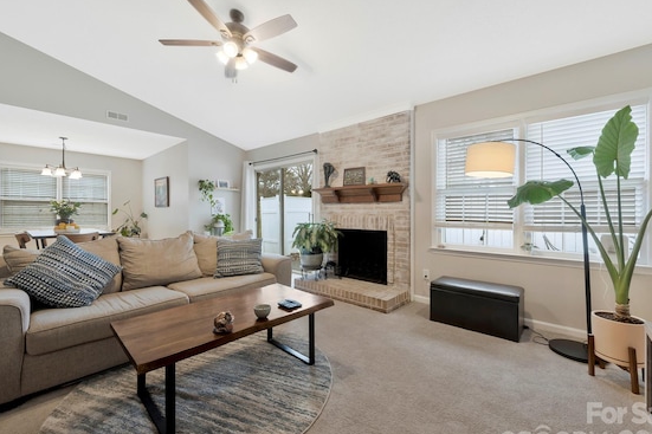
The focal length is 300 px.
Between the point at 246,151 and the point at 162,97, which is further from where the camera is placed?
the point at 246,151

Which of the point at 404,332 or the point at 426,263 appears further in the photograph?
the point at 426,263

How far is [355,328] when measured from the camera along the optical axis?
2887 millimetres

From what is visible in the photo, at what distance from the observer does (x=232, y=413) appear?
66.2 inches

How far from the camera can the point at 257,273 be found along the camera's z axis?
321 cm

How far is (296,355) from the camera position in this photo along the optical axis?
2.28 m

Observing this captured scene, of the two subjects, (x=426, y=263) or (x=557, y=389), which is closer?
(x=557, y=389)

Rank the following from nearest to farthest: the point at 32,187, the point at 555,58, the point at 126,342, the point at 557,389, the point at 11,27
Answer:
the point at 126,342
the point at 557,389
the point at 555,58
the point at 11,27
the point at 32,187

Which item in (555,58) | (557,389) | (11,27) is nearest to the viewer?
(557,389)

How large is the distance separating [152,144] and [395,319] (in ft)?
18.0

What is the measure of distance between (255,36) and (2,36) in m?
3.78

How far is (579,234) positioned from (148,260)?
4.04m

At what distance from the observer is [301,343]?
253 cm

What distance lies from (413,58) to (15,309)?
358 centimetres

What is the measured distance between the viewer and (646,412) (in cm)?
162

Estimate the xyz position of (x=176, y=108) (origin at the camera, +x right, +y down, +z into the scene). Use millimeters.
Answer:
(-2489, -1818, 5007)

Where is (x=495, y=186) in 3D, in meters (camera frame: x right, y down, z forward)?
(1.83, -0.33, 3.17)

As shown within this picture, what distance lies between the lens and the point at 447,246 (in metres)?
3.51

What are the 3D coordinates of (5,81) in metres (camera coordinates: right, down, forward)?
(-4.04, -1.71, 3.81)

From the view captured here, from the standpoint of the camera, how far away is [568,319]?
2692mm

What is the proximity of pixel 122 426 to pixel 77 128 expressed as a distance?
4929 mm

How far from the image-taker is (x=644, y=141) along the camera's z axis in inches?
94.4

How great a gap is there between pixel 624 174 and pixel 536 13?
4.40ft
